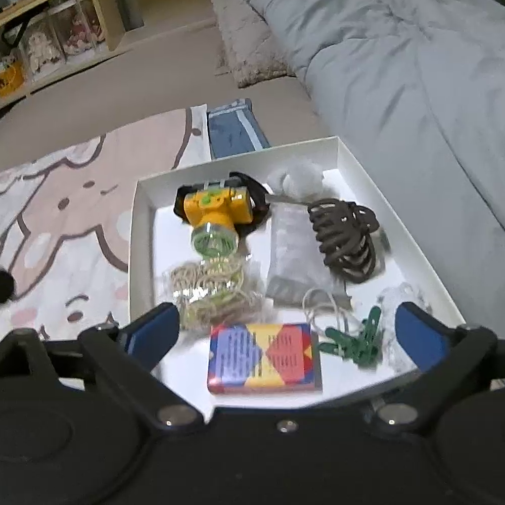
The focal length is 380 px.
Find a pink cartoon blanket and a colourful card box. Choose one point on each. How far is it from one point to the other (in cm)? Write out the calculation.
Pink cartoon blanket: at (45, 227), depth ≈ 49.4 cm
Colourful card box: at (265, 358), depth ≈ 29.6 cm
Gap across the image ≈ 37.3 cm
Depth gap = 49.4 - 29.6 = 19.8 cm
Straight-line distance = √(gap across the image² + depth gap²) = √(37.3² + 19.8²) = 42.2 cm
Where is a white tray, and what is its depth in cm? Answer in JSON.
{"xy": [141, 227], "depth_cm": 41.8}
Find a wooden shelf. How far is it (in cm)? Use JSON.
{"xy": [30, 4], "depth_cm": 79.4}
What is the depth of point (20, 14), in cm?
84.6
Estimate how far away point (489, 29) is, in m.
0.431
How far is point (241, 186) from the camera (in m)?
0.421
